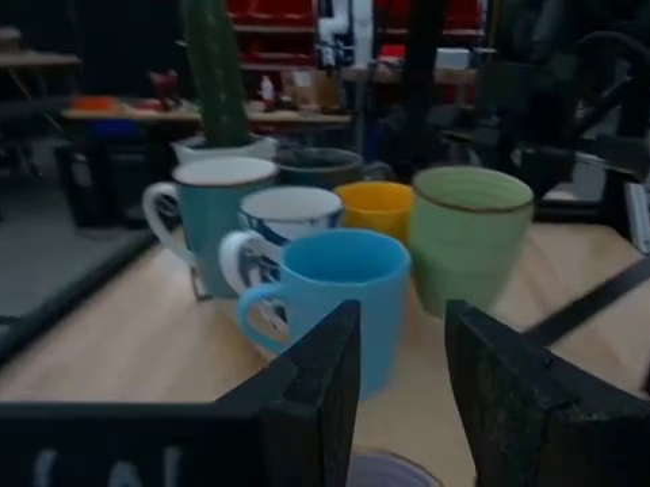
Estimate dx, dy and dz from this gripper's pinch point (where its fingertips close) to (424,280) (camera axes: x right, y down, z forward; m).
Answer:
(0.055, 0.008, 0.222)

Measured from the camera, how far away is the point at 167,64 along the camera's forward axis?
3.413 m

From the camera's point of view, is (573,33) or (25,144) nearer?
(573,33)

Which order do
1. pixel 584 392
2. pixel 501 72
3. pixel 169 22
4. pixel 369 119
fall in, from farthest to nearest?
pixel 169 22
pixel 369 119
pixel 501 72
pixel 584 392

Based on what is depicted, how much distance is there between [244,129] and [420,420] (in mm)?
493

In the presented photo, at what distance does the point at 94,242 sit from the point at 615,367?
290.9 cm

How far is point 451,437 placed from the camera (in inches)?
10.34

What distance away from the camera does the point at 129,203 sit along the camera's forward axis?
2.887m

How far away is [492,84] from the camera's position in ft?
1.064

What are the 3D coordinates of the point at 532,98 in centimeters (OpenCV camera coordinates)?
(15.4, -10.8, 30.9)

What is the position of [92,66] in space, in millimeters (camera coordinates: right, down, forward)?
(-1725, -1324, 3464)

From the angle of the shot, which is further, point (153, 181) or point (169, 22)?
point (169, 22)

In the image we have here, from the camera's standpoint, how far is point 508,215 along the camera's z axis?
0.931 ft

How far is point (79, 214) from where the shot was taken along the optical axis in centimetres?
296.5

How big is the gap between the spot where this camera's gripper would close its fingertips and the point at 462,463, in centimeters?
18.4

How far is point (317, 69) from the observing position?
2.797m

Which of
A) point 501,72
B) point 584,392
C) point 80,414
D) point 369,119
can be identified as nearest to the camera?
point 80,414

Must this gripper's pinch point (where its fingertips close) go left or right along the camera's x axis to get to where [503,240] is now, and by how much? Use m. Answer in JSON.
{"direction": "right", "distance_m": 0.103}

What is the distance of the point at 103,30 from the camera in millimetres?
3371

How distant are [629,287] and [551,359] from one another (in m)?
0.133

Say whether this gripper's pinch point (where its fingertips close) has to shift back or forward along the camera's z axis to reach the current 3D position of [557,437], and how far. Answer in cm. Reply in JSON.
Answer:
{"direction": "back", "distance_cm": 5.3}

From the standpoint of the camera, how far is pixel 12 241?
2.818 meters

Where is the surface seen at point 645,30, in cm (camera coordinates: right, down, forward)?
(22.1, -14.8, 28.0)

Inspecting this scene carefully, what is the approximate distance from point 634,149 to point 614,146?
0.047 feet

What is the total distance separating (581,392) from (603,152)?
314mm

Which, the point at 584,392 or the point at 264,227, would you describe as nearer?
the point at 584,392

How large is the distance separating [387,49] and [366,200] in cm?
256.2
